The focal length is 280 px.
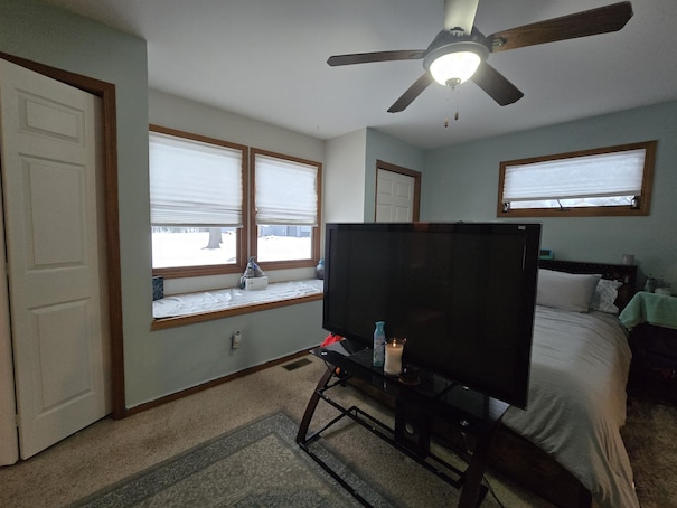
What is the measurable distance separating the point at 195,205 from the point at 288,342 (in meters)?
1.69

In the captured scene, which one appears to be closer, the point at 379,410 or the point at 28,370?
the point at 28,370

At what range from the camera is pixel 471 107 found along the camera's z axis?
9.12ft

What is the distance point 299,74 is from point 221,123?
1.17 metres

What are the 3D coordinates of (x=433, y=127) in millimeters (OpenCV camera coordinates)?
(1103, -1476, 3315)

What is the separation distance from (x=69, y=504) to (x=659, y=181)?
4.79 meters

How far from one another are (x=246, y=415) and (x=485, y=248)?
1916mm

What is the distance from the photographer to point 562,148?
312cm

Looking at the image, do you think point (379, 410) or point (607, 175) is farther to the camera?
point (607, 175)

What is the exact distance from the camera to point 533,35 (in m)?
1.30

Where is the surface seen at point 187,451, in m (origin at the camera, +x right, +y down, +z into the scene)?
(-0.90, 1.17, 1.66)

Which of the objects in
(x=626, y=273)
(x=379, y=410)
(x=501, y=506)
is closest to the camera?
(x=501, y=506)

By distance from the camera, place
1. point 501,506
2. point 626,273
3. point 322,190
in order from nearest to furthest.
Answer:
point 501,506
point 626,273
point 322,190

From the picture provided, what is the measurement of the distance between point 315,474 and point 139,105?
2.56 metres

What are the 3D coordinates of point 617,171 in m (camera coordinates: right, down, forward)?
(2.77, -0.82, 2.84)

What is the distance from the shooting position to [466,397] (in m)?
1.31

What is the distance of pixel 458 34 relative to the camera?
1.34m

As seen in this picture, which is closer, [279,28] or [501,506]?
[501,506]

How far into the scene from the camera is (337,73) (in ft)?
7.26

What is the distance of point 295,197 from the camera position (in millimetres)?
3667

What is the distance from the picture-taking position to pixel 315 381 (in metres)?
2.49

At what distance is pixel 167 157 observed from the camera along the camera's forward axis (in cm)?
269

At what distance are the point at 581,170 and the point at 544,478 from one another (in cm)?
302
